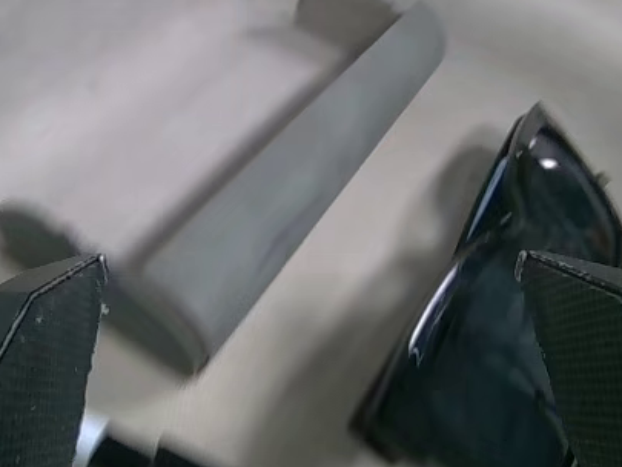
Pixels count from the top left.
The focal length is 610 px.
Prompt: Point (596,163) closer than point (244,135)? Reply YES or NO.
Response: NO.

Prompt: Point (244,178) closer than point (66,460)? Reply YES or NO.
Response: NO.

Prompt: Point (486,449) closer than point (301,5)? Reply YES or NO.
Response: YES.

